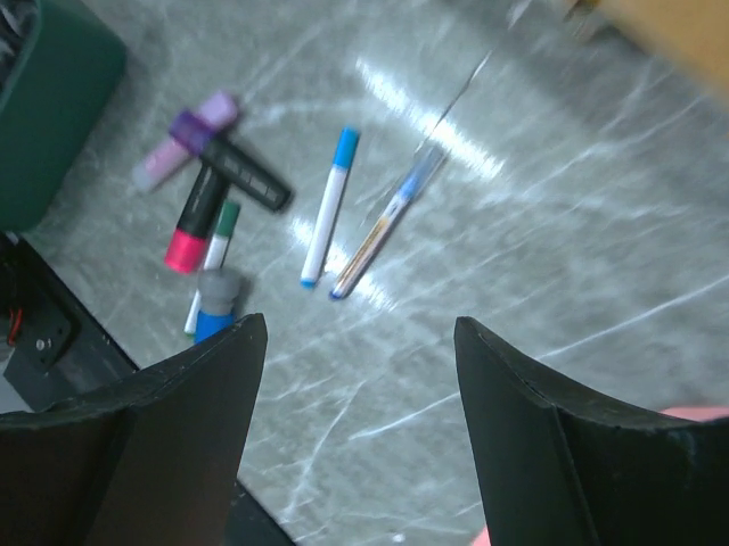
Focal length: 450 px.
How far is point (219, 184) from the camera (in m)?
0.363
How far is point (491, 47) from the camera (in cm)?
30.0
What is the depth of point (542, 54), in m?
0.290
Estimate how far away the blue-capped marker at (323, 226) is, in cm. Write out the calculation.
Actual size ≈ 12.2 cm
Edges: (307, 286), (352, 129)
Apparent size = √((352 - 307)² + (286 - 129)²) = 163 px
Distance = focal length · actual size / apparent size = 450 · 12.2 / 163 = 33.7 cm
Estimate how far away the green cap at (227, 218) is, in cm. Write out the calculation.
Actual size ≈ 3.0 cm
Edges: (222, 235), (233, 200)
Apparent size = √((233 - 222)² + (235 - 200)²) = 37 px
Distance = focal length · actual size / apparent size = 450 · 3.0 / 37 = 36.5 cm
